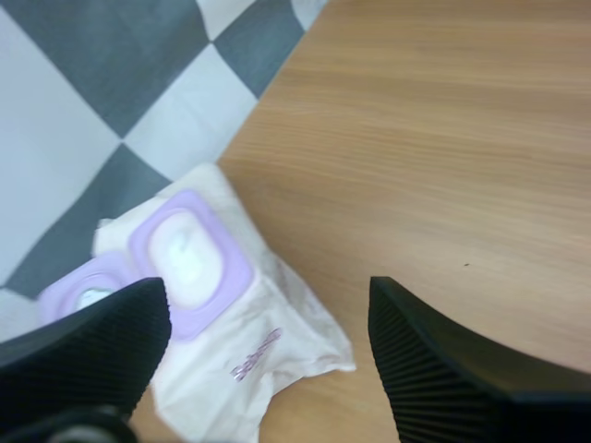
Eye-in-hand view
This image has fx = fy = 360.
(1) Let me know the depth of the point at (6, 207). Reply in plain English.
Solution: From the lens, the point at (6, 207) is about 25.1 cm away.
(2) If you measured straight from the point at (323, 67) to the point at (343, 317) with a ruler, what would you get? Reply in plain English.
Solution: The distance of the point at (323, 67) from the point at (343, 317) is about 33.2 cm.
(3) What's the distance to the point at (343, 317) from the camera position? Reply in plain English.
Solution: Seen from the camera, the point at (343, 317) lies at a depth of 28.0 cm.
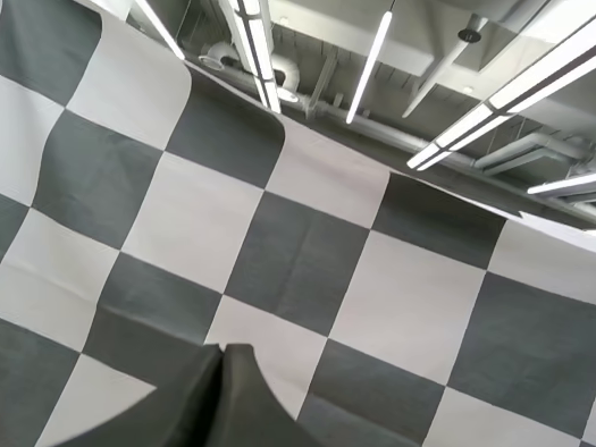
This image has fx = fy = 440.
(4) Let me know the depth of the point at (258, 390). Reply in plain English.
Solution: From the lens, the point at (258, 390) is about 8.6 cm away.
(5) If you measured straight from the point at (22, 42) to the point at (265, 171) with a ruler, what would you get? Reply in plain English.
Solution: The distance of the point at (22, 42) from the point at (265, 171) is about 37.3 cm.
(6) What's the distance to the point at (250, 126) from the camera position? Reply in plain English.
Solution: Seen from the camera, the point at (250, 126) lies at a depth of 59.5 cm.
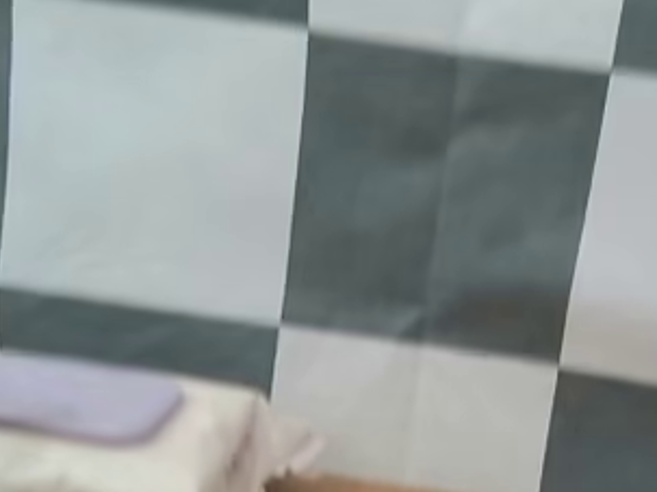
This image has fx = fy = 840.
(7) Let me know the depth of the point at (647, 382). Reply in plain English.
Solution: From the lens, the point at (647, 382) is about 42.9 cm away.
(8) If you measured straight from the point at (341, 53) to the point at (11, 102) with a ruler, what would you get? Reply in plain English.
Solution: The distance of the point at (341, 53) from the point at (11, 102) is about 18.0 cm.
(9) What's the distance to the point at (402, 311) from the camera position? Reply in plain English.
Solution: Seen from the camera, the point at (402, 311) lies at a depth of 46.4 cm.
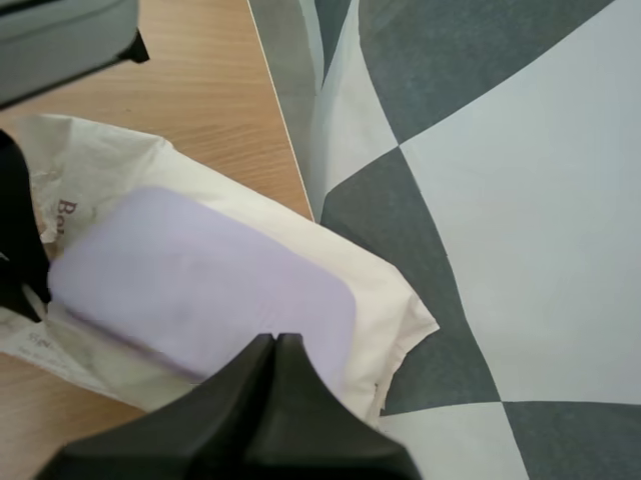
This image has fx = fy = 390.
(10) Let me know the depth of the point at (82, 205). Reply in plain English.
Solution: From the lens, the point at (82, 205) is about 16.7 cm away.
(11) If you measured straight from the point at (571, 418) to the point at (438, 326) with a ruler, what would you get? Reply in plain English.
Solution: The distance of the point at (571, 418) from the point at (438, 326) is about 7.4 cm.
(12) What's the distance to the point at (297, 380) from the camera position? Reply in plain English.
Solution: Seen from the camera, the point at (297, 380) lies at a depth of 8.5 cm.
